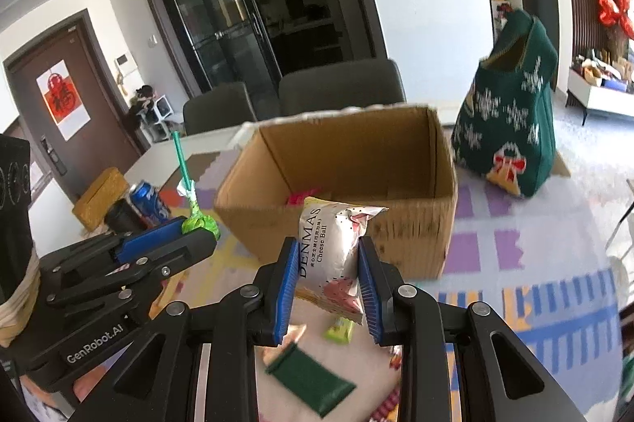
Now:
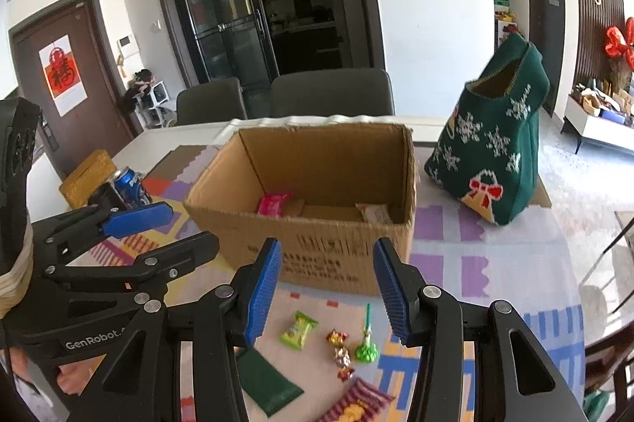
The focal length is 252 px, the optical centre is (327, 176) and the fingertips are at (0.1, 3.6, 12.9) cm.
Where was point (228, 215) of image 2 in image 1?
[264, 212]
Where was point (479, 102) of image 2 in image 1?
[495, 78]
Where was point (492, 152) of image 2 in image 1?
[511, 126]
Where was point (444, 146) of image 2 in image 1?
[465, 125]
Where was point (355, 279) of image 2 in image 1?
[398, 263]
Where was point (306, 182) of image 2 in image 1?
[333, 173]
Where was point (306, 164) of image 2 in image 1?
[332, 154]
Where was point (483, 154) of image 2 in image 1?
[503, 129]
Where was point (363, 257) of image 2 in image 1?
[409, 239]
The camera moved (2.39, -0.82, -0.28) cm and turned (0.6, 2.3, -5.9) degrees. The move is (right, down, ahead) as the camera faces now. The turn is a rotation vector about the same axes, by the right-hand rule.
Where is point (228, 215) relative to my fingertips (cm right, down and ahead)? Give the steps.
Match in image 1: (264, 212)
Lens distortion: too large to triangulate
Depth by eye ≈ 21.3 cm
Right of the camera ≈ -9.0 cm
Down from the camera ≈ 3.5 cm
From the fingertips = (right, down, depth) - fingertips = (-9.0, 3.5, 21.3) - (0.1, 3.6, 12.9) = (-9.1, -0.1, 8.4) cm
Between the fingers? no
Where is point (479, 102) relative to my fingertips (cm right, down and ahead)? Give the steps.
Match in image 1: (495, 78)
Lens distortion: too large to triangulate
Depth by eye ≈ 24.8 cm
Right of the camera ≈ 17.9 cm
Down from the camera ≈ -8.6 cm
From the fingertips = (right, down, depth) - fingertips = (17.9, -8.6, 24.8) - (0.1, 3.6, 12.9) = (17.8, -12.2, 11.9) cm
Between the fingers? no
